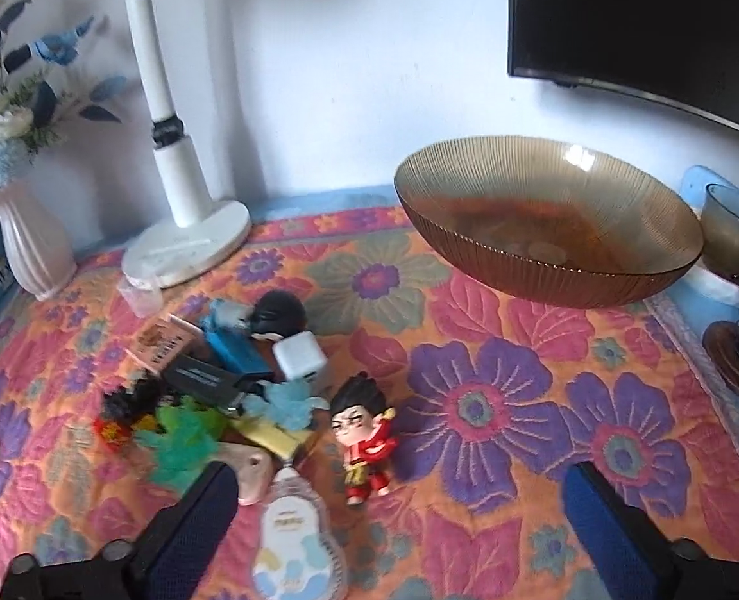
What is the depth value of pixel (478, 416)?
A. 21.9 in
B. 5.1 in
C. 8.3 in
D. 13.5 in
C
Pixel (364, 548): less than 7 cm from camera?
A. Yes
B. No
B
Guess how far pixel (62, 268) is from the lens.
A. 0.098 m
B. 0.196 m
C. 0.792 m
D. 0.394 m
D
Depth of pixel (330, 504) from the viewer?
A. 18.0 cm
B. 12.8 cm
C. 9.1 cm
A
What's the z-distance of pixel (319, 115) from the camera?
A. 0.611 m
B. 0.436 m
B
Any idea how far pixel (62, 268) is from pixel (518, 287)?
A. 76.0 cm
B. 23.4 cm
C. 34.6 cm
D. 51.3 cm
D
